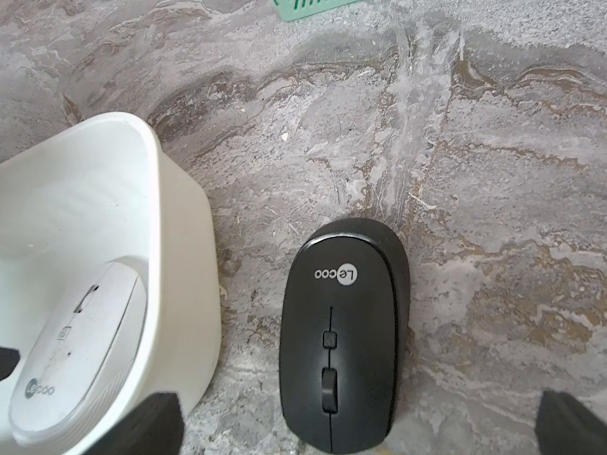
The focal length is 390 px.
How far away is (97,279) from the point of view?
26.0 centimetres

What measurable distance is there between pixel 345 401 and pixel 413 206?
9.7cm

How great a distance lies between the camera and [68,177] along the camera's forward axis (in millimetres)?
286

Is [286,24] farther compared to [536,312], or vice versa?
[286,24]

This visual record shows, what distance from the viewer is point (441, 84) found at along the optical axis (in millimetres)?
226

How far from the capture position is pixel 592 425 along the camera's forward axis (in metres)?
0.080

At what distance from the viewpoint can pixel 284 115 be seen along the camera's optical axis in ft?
0.892

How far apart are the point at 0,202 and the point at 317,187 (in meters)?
0.219

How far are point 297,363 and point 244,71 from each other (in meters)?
0.212

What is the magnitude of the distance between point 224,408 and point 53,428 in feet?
0.282

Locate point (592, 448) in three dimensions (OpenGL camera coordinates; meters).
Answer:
(0.059, -0.042, -0.077)

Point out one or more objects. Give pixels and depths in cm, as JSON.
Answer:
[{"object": "oval black mouse", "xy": [339, 329], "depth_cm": 17.8}]

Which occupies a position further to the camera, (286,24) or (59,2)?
(59,2)

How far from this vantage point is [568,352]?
0.159 metres

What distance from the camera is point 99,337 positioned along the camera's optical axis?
0.237 metres

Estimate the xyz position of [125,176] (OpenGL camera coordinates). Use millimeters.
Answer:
(-113, 32, -274)

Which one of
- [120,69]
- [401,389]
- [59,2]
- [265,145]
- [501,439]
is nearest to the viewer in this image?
[501,439]

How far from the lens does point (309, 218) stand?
0.237 metres
